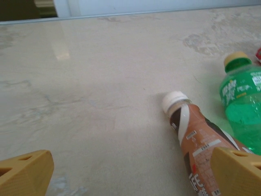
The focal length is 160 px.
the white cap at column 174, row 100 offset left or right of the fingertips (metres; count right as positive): 0.052
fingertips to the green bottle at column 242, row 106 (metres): 0.143
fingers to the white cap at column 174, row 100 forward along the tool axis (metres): 0.095
